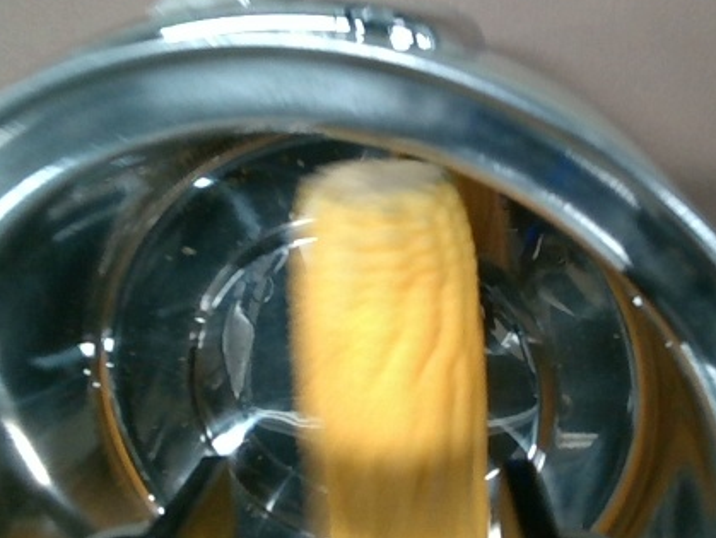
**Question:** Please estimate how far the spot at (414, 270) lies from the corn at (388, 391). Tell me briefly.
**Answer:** Looks like 3.1 centimetres.

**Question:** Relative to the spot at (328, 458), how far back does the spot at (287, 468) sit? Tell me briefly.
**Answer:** That's about 6.4 centimetres.

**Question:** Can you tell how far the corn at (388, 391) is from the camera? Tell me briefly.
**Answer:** It's about 16.1 centimetres away.

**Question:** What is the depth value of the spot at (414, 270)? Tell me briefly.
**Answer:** 15.4 centimetres, roughly.

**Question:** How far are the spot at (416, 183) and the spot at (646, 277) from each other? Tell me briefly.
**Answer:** Around 5.5 centimetres.

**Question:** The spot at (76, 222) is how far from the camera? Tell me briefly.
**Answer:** It's 17.6 centimetres away.

